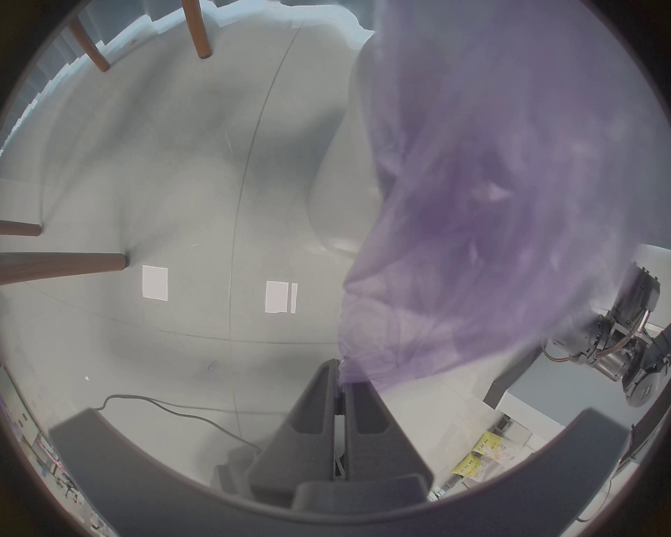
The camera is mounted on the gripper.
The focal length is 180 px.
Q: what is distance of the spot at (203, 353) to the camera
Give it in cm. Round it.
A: Depth: 26 cm.
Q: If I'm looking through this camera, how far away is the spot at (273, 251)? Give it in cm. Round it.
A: 28 cm, roughly.
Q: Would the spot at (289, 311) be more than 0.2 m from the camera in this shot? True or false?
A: True.
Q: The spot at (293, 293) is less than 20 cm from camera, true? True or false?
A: False.
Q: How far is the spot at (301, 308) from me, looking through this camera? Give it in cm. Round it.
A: Around 31 cm.
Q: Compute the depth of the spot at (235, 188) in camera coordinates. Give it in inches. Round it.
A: Close to 10 in.
